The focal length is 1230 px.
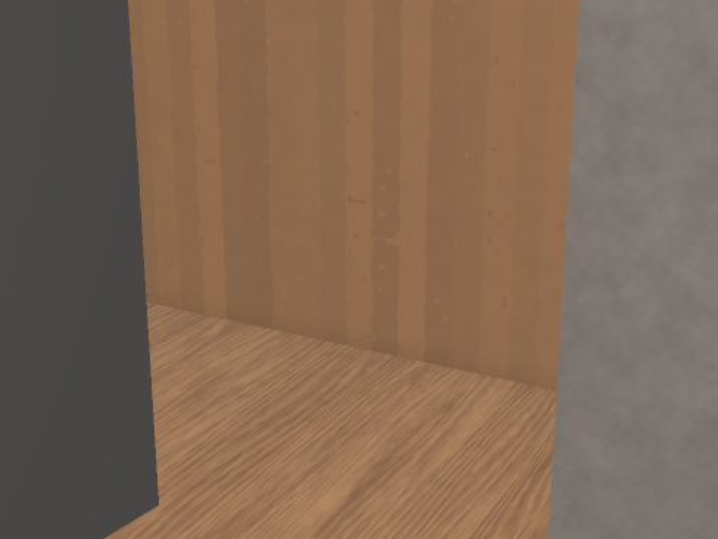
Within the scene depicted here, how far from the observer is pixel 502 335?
2.892 meters

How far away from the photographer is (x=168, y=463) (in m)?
2.557

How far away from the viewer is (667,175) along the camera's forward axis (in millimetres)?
1831

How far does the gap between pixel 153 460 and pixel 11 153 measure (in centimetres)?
13.5

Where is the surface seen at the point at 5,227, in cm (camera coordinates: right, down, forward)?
(-10.6, -1.3, 37.4)

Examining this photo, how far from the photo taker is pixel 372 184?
2.938m

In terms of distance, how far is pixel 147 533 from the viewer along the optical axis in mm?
2307

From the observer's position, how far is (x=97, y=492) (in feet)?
1.413

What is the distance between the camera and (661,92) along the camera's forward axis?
1796 millimetres

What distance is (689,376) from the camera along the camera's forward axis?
1.913m

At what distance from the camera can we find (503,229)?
2.805m

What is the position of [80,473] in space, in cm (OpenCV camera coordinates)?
(-9.4, 6.9, 42.2)

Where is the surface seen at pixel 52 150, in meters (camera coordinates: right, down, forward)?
(-0.095, -0.037, 0.383)
